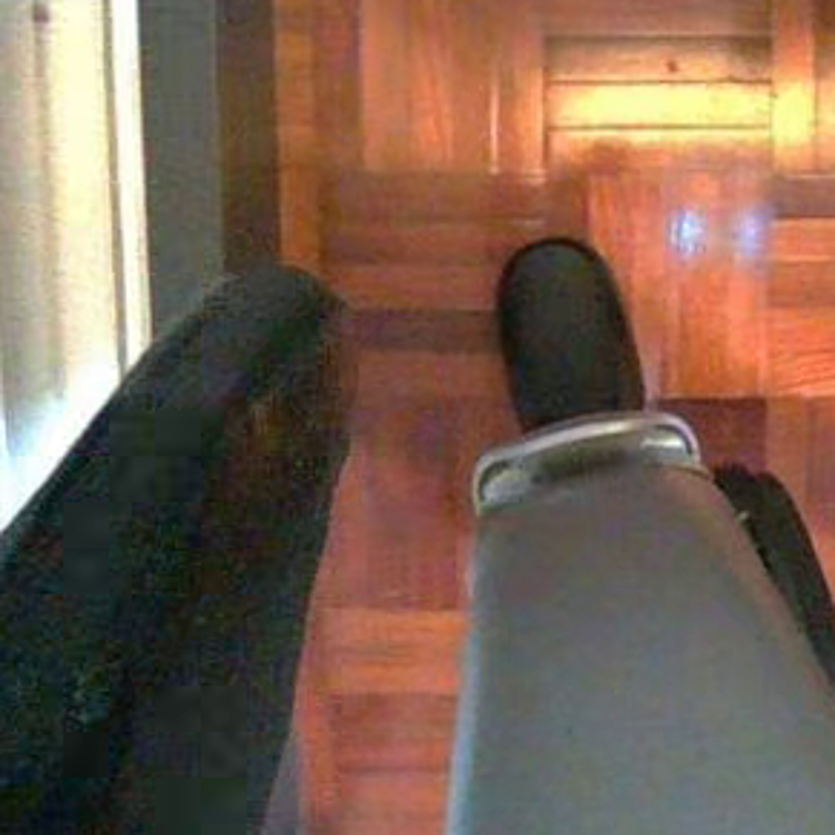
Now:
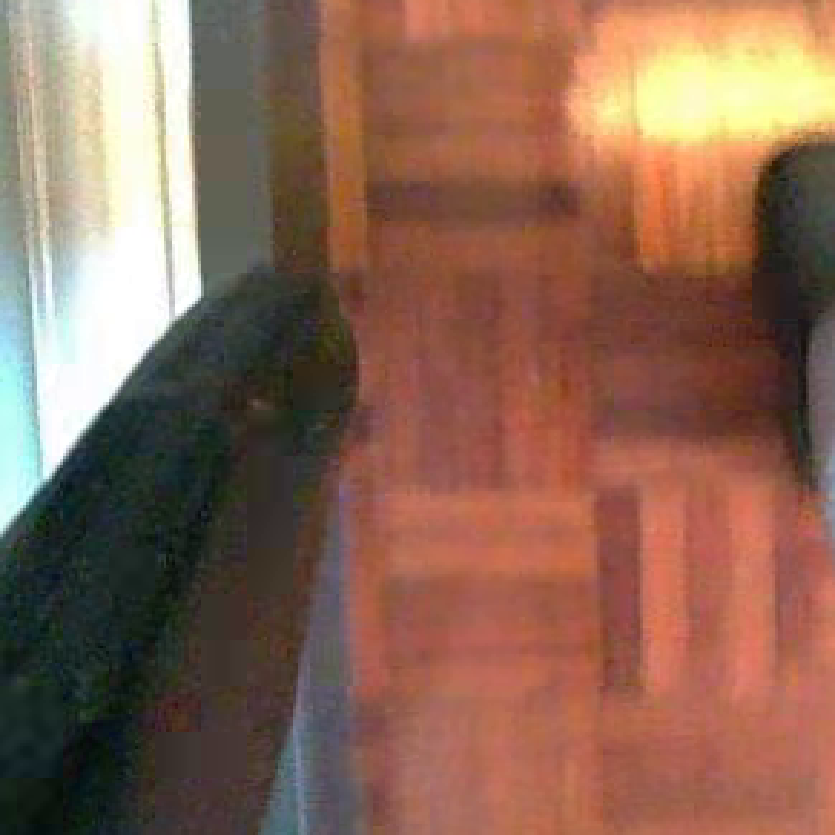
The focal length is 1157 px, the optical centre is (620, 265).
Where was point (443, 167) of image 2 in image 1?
[399, 293]
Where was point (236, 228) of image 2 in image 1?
hidden
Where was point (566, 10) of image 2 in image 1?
[524, 143]
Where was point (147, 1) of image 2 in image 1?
[105, 146]
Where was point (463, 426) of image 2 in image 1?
[415, 546]
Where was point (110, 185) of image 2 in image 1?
[65, 328]
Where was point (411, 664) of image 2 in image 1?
[360, 778]
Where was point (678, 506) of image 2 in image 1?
hidden
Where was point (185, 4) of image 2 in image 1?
[143, 149]
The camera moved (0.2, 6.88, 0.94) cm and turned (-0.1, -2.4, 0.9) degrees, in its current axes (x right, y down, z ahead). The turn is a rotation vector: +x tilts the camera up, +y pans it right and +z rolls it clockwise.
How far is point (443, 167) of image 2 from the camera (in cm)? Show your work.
In image 1: (399, 293)
Lens distortion: small
Without the rotation = (399, 293) rotated by (0.1, 2.4, -0.9) degrees = (449, 294)
Disparity in y = 294 − 167 = 127 px
Pixels from centre = 294 − 265 = 29 px
Depth = (focal length × move down − pixels from centre × move ahead) / disparity = (1157 × 6.88 − 29 × 0.94) / 127 = (7960.16 − 27.26) / 127 = 7932.9 / 127 = 62.5 cm
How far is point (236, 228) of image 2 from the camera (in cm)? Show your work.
In image 1: hidden, so can't triangulate
Depth ≈ 54.2 cm
